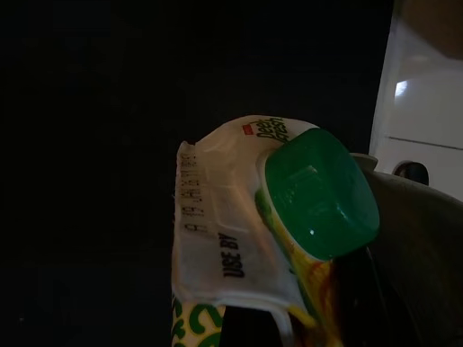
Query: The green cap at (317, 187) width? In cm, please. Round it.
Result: 2 centimeters
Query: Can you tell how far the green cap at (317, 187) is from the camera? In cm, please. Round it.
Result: 7 centimeters
